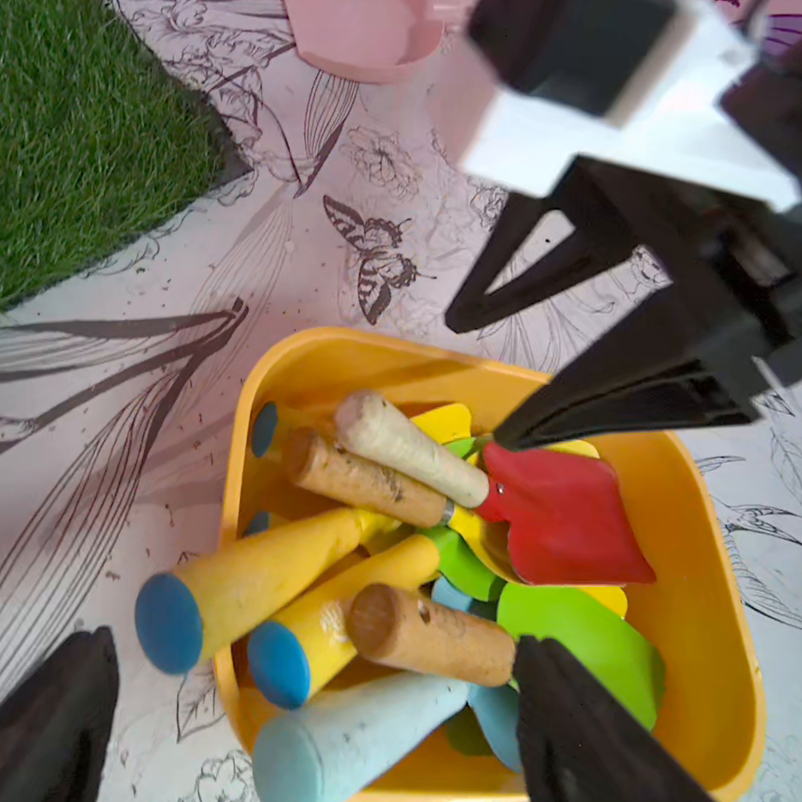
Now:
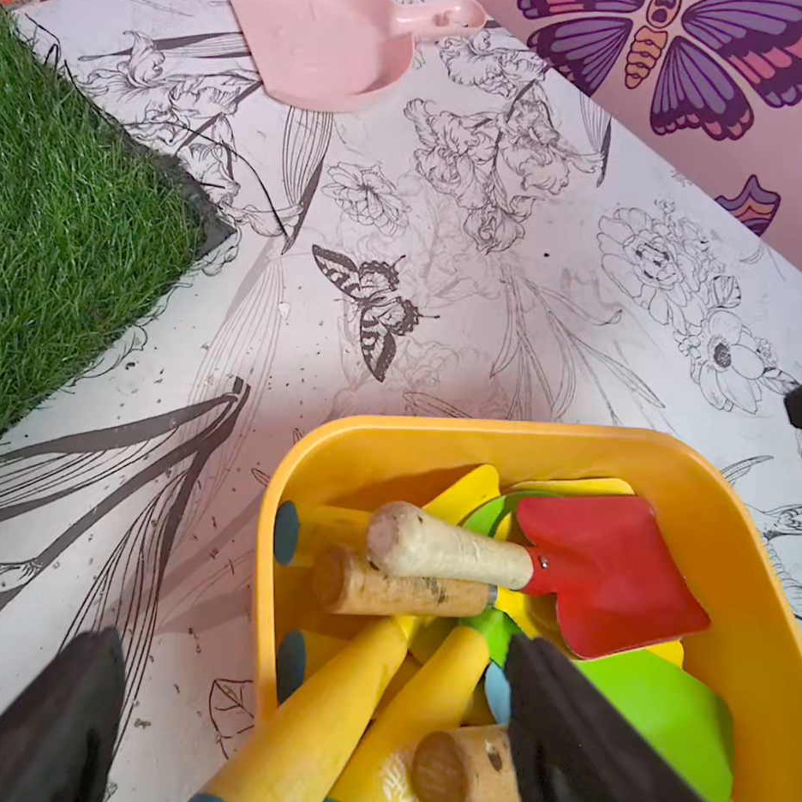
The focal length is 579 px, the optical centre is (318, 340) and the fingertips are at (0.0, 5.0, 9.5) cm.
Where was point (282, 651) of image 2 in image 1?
[246, 517]
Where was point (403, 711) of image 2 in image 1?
[349, 579]
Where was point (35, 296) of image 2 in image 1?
[61, 190]
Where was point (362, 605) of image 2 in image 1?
[323, 481]
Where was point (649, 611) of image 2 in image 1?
[597, 559]
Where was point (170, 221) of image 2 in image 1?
[193, 146]
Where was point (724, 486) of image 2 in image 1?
[692, 470]
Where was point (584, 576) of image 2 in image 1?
[539, 516]
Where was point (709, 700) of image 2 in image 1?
[647, 651]
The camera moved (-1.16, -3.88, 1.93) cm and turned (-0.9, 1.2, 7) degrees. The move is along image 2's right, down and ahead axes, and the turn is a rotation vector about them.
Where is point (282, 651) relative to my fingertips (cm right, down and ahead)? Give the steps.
Match in image 1: (246, 517)
Lens distortion: small
Without the rotation = (246, 517) rotated by (0.9, -1.2, -7) degrees = (256, 516)
Shift in y = 516 - 651 = -135 px
Pixels from centre = 516 - 340 = 176 px
Depth = (focal length * move down - pixels from centre * move ahead) / shift = (579 * (-3.88) - 176 * 1.93) / (-135) = (-2246.52 - 339.68) / (-135) = -2586.2 / (-135) = 19.2 cm
Right of the camera ≈ -1.2 cm
Down from the camera ≈ 9.7 cm
Offset = (right, down, depth) - fingertips = (-1.2, 9.7, 19.2) - (0.0, 5.0, 9.5) = (-1.2, 4.7, 9.7) cm
Would the fingertips close on that exact spot? no
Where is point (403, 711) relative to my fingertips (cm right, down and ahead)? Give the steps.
Match in image 1: (349, 579)
Lens distortion: small
Without the rotation = (349, 579) rotated by (0.9, -1.2, -7) degrees = (365, 563)
Shift in y = 563 - 711 = -148 px
Pixels from centre = 563 - 340 = 223 px
Depth = (focal length * move down - pixels from centre * move ahead) / shift = (579 * (-3.88) - 223 * 1.93) / (-148) = (-2246.52 - 430.39) / (-148) = -2676.91 / (-148) = 18.1 cm
Right of the camera ≈ 2.7 cm
Down from the camera ≈ 10.9 cm
Offset = (right, down, depth) - fingertips = (2.7, 10.9, 18.1) - (0.0, 5.0, 9.5) = (2.7, 5.9, 8.6) cm
Would the fingertips close on that exact spot? no
